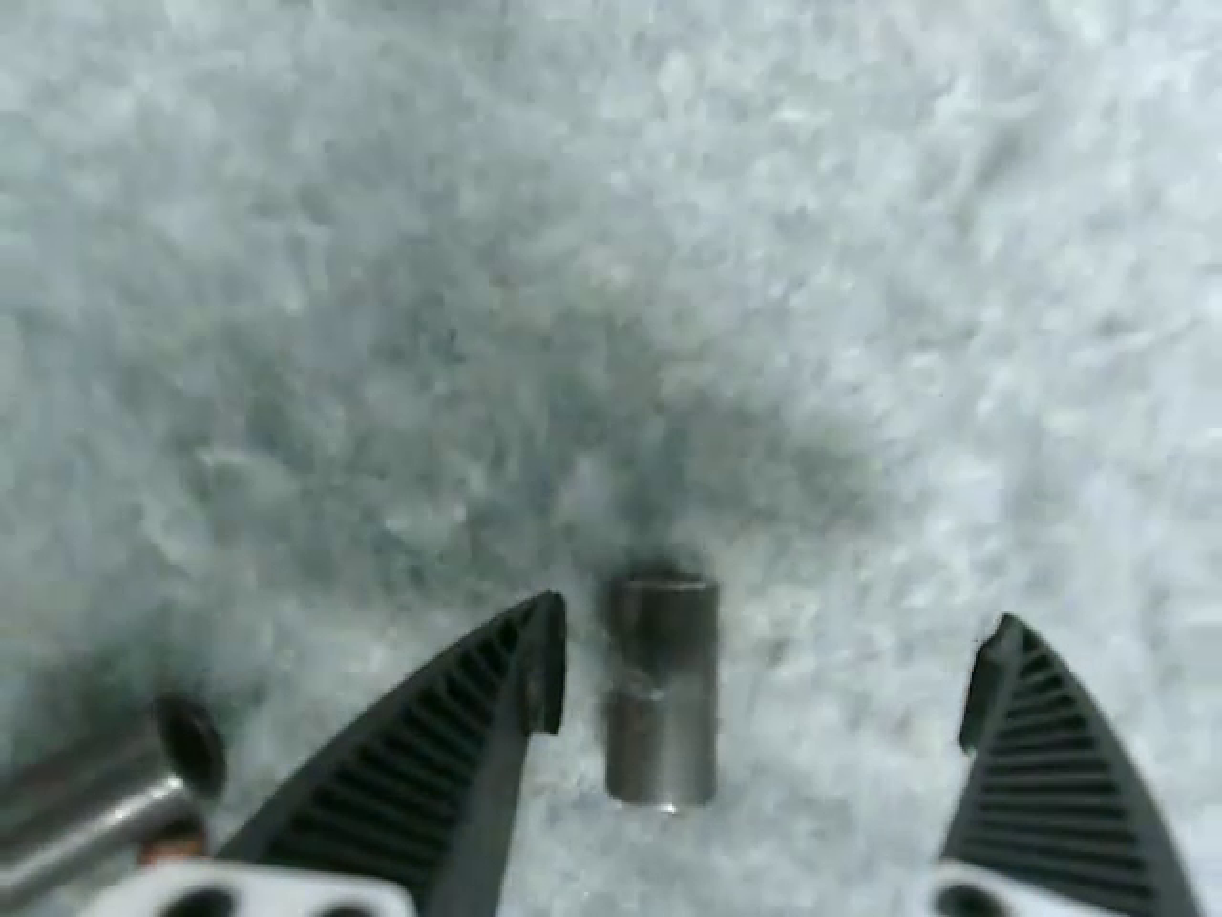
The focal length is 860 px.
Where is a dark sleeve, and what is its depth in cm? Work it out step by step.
Position in the image: (661, 686)
Opposite edges: (610, 688), (717, 690)
Apparent size = √((717 - 610)² + (690 - 688)²) = 107 px
Actual size ≈ 1.7 cm
Depth = focal length · actual size / apparent size = 860 · 1.7 / 107 = 13.7 cm
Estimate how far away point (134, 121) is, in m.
0.146
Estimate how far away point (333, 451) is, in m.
0.143
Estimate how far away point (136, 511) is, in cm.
13.9
